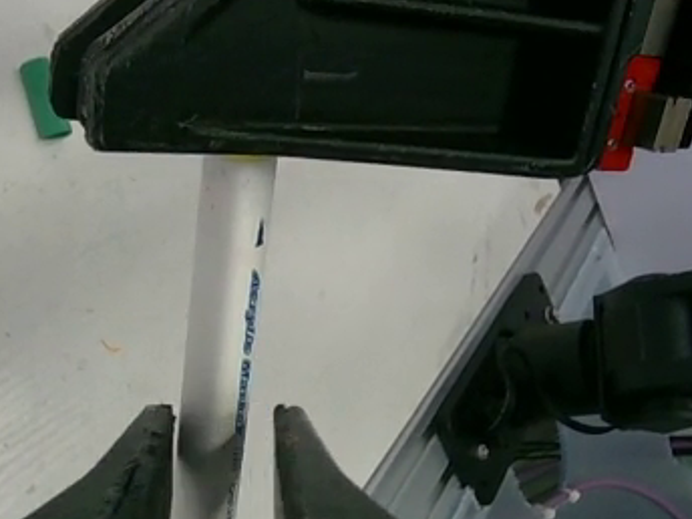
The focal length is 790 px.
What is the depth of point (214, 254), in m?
0.131
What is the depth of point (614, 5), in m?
0.121
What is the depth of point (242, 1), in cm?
11.1
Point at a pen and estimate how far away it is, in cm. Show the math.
Location: (236, 194)
Endpoints: (184, 378), (248, 385)
Span in pixels = √((248 − 184)² + (385 − 378)²) = 64 px
True span ≈ 1.1 cm
Depth = focal length × true span / span in pixels = 790 × 1.1 / 64 = 13.6 cm
